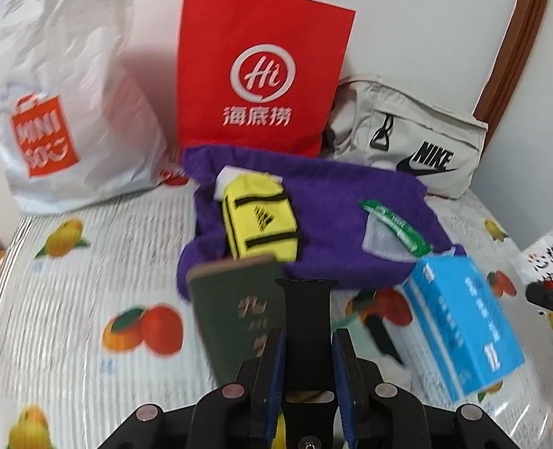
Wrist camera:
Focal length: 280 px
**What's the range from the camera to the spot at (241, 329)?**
Its depth is about 7.2 in.

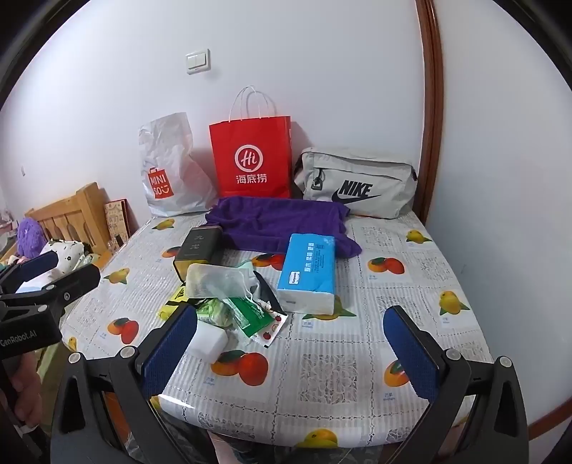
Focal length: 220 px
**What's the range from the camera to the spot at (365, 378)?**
Its depth is about 9.7 in.

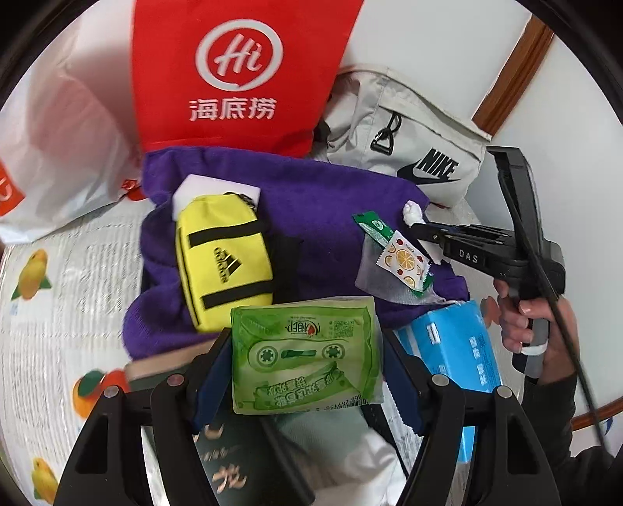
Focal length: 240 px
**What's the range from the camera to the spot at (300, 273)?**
Its depth is about 9.0 in.

